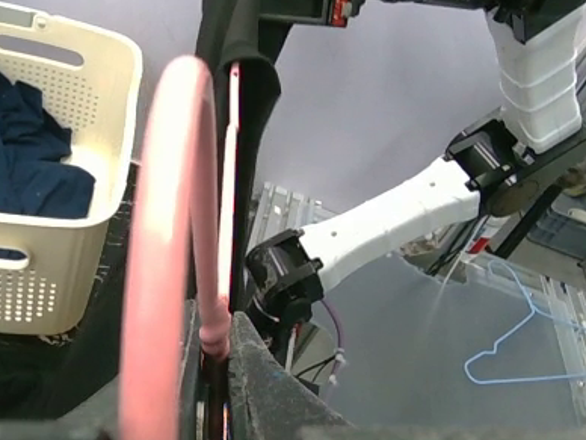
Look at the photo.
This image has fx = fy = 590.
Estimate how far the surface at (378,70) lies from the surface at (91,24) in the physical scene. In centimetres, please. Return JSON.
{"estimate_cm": 40.3}

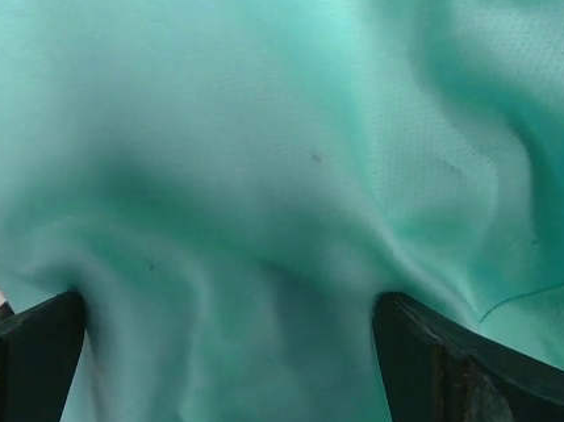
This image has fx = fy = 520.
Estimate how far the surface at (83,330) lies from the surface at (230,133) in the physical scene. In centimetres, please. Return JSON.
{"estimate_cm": 7.0}

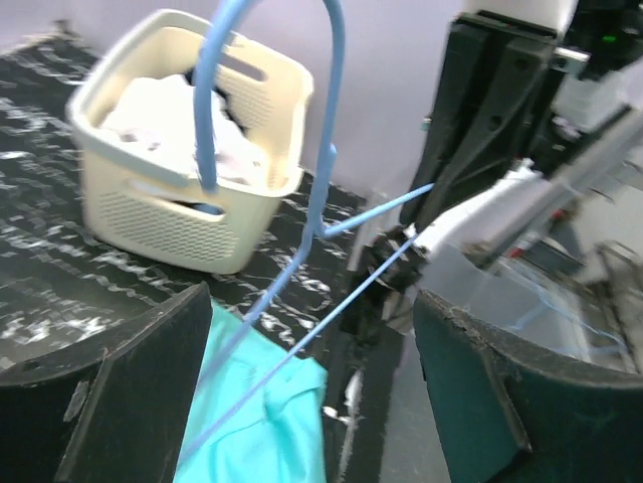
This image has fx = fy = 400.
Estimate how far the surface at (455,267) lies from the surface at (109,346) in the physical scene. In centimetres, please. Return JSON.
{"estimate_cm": 84.0}

